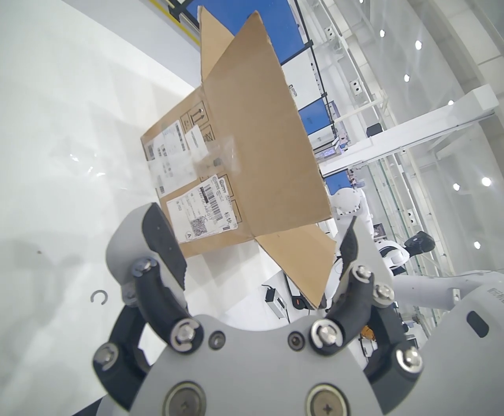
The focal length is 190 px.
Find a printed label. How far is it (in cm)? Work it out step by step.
Position in the image: (202, 212)
Edge pixels: (194, 188), (208, 236)
Size in pixels = √((208 - 194)² + (236 - 188)²) = 50 px
Physical size ≈ 7.7 cm
Distance = focal length · physical size / size in pixels = 190 · 7.7 / 50 = 29.3 cm
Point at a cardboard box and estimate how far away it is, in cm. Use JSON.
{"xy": [233, 166], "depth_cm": 25.4}
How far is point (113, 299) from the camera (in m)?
0.23
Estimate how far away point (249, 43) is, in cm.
21.9
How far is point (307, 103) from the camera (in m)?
3.75
